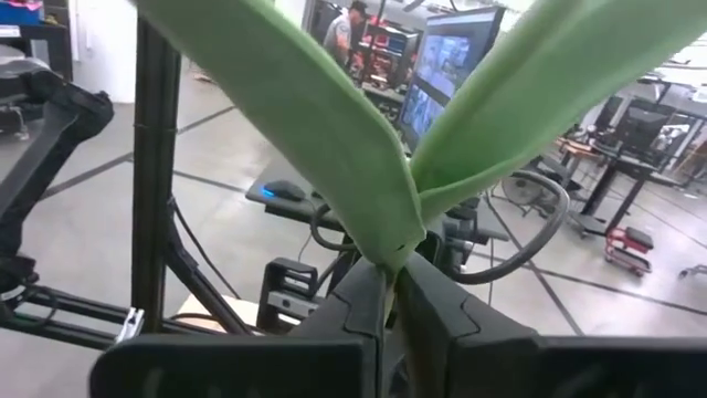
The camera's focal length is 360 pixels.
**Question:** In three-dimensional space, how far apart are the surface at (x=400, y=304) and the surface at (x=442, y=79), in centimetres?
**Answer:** About 98.5 cm.

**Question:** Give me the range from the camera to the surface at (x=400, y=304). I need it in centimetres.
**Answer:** Approximately 9.2 cm.

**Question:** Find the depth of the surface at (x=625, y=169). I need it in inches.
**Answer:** I'd estimate 153.1 in.

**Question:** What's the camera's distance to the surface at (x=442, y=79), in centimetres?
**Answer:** The surface at (x=442, y=79) sits about 98.0 cm away.

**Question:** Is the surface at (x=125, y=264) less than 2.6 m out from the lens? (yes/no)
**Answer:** yes

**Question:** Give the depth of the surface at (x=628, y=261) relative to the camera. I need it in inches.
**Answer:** Estimated at 141.2 in.

